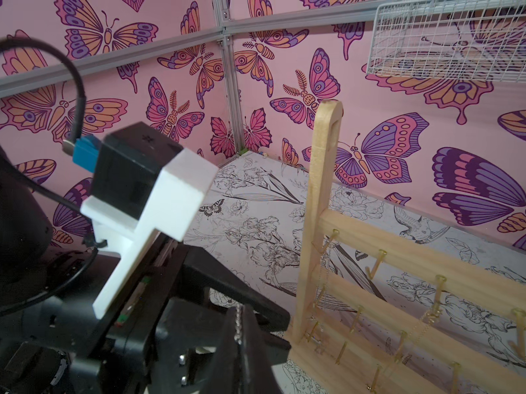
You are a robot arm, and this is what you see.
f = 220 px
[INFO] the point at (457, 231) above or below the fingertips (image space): above
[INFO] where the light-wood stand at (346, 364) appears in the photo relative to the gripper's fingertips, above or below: below
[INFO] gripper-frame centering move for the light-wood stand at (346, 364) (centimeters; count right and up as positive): [+16, -28]
